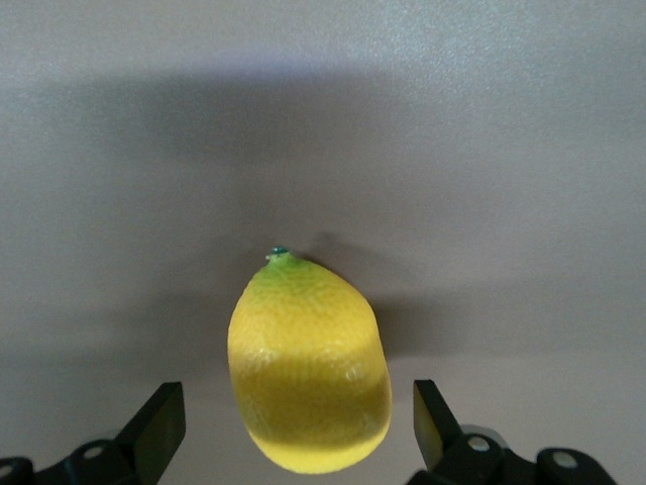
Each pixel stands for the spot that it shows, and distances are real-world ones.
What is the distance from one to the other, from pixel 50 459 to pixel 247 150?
0.683ft

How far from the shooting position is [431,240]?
15.9cm

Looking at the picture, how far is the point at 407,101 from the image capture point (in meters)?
0.140

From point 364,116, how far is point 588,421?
0.598 feet

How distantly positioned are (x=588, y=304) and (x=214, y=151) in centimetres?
16.8

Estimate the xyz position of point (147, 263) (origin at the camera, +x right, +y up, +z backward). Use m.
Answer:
(-0.077, -0.008, -0.168)

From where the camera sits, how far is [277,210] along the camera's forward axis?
6.19 inches

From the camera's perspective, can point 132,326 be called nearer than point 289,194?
No

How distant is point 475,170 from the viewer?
14.8cm

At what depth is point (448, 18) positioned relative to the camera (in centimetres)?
13.0

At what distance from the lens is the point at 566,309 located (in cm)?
16.8

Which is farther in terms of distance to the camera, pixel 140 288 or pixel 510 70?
pixel 140 288

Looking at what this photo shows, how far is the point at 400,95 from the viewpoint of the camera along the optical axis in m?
0.139

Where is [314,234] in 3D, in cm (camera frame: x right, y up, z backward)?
(-0.5, 0.4, -16.0)

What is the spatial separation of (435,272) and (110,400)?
17.4 cm

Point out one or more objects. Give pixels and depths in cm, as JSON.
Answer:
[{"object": "lemon", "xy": [308, 363], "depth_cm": 13.2}]

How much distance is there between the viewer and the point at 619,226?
0.503 feet
